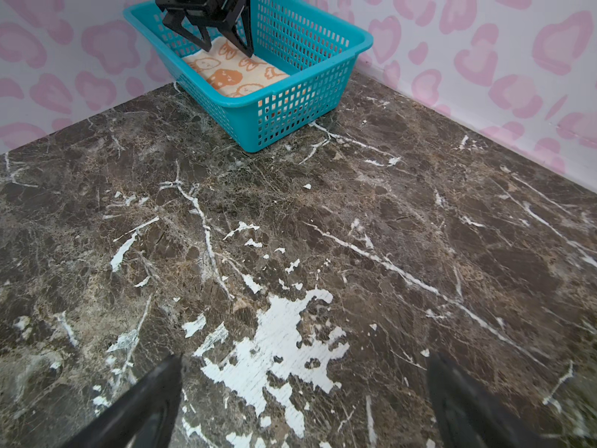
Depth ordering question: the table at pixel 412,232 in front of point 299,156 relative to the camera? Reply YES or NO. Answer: YES
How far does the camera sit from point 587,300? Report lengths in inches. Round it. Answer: 10 inches
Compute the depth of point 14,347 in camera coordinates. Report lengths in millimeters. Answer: 249 millimeters
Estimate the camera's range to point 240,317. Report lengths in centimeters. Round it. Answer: 26 centimeters
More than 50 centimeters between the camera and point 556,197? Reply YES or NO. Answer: NO
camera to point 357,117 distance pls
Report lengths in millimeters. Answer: 438 millimeters
